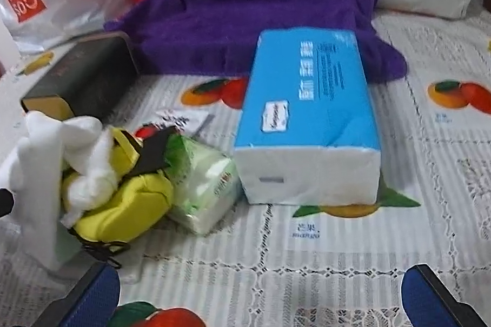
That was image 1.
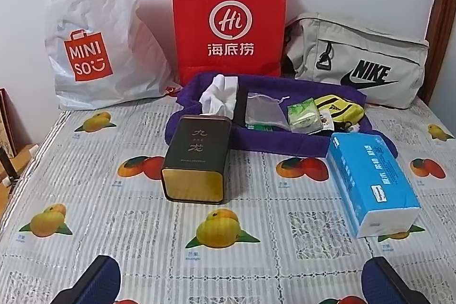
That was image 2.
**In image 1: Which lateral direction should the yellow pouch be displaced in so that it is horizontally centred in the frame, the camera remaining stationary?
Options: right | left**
right

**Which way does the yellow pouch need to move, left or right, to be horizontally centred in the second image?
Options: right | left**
left

